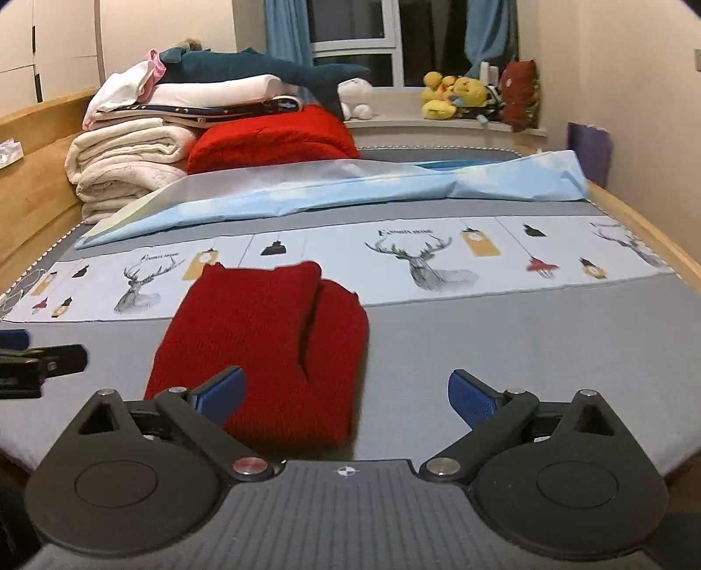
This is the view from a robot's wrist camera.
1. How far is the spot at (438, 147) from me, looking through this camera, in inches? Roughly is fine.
It's roughly 55 in from the lens.
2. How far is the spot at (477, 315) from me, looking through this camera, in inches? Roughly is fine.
It's roughly 19 in from the lens.
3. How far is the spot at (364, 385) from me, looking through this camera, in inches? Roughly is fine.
It's roughly 16 in from the lens.
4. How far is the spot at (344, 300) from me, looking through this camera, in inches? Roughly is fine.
It's roughly 19 in from the lens.
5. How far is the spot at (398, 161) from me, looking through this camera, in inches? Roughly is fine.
It's roughly 48 in from the lens.
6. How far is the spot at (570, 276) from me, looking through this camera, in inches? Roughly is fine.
It's roughly 21 in from the lens.
